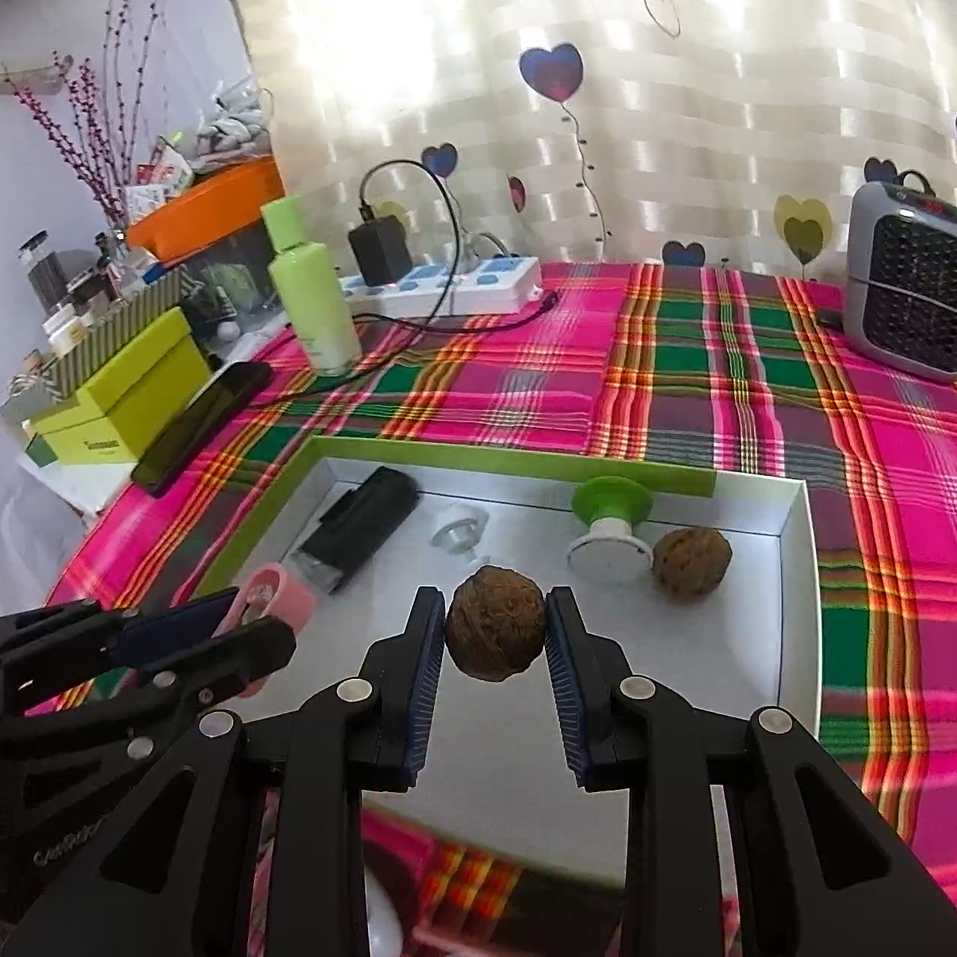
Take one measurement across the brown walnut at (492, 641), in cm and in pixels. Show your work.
Real size ≈ 2.9 cm
Edges: (483, 681), (510, 569)
Apparent size = √((510 − 483)² + (681 − 569)²) = 115 px
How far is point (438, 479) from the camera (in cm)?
22.3
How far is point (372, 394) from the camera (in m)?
0.32
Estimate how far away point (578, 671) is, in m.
0.08
